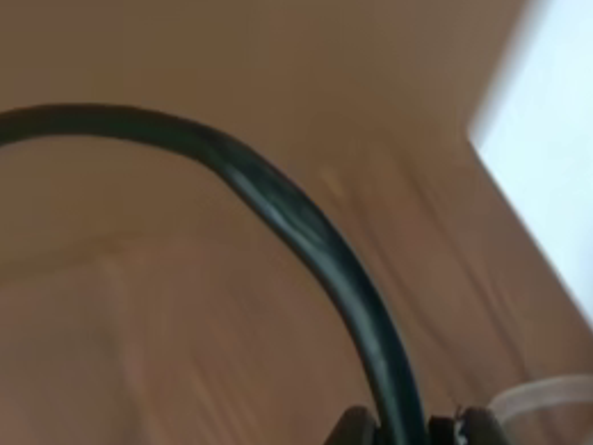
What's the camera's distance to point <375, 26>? About 51 centimetres.
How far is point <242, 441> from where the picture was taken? About 52 centimetres.
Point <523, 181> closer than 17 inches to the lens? No.
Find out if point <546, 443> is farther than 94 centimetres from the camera No.
